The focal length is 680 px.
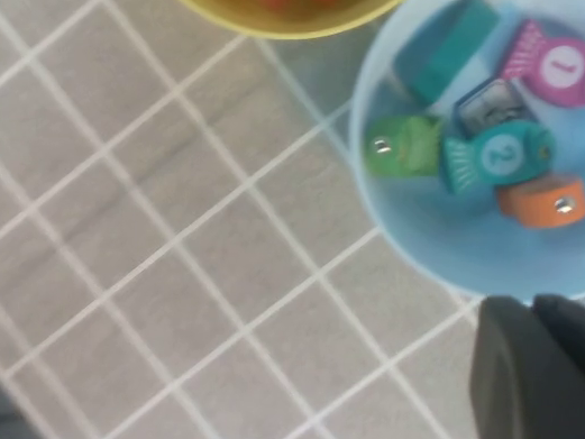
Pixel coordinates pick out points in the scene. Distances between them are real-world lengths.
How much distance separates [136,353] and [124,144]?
0.091 m

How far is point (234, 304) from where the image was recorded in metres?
0.291

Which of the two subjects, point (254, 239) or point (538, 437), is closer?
point (538, 437)

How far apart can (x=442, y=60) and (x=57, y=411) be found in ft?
0.723

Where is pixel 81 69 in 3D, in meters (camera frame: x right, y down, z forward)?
(-0.088, -0.063, 0.280)

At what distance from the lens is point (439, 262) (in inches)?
9.87

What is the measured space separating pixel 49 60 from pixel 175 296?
4.43 inches

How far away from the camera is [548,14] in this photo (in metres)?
0.272

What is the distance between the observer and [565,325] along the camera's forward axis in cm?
10.3

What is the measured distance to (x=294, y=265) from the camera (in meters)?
0.288

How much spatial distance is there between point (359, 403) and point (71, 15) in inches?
8.01

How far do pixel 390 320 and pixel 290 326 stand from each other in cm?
4.2

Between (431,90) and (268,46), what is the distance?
0.222 feet

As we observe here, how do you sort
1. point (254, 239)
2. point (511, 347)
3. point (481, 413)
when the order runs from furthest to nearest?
point (254, 239), point (481, 413), point (511, 347)

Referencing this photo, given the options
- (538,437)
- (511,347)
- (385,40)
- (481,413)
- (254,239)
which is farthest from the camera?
(254,239)

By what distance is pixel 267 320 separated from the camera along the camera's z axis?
11.47 inches

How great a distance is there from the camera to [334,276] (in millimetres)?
288

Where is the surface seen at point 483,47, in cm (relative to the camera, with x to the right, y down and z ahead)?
(7.5, -6.8, 27.3)

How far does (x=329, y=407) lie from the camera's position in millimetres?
295

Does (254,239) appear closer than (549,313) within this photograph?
No

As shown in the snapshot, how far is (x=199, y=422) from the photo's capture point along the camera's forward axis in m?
0.297

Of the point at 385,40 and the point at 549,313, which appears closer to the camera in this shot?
the point at 549,313

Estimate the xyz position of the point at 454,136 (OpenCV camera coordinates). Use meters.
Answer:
(0.065, -0.034, 0.278)
